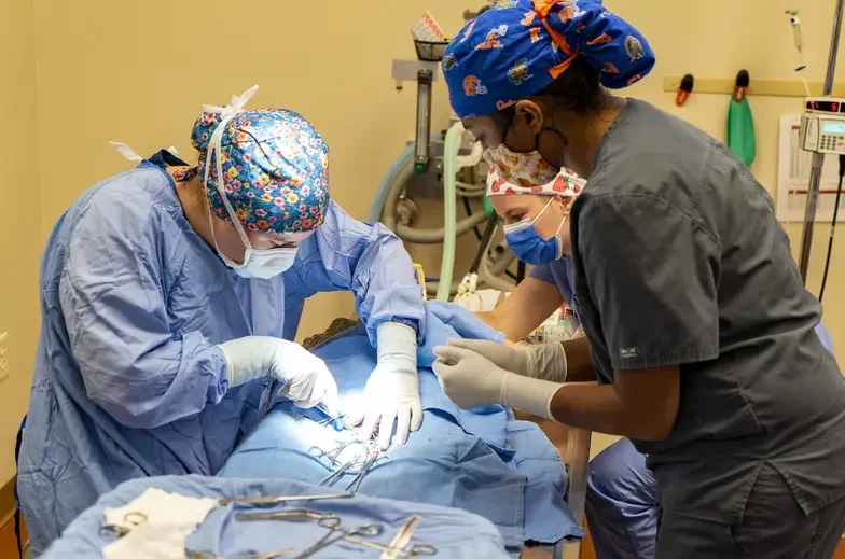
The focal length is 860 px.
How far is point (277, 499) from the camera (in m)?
1.158
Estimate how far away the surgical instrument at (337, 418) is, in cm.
175.6
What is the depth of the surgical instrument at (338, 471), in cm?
154.4
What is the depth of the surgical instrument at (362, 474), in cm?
155.1
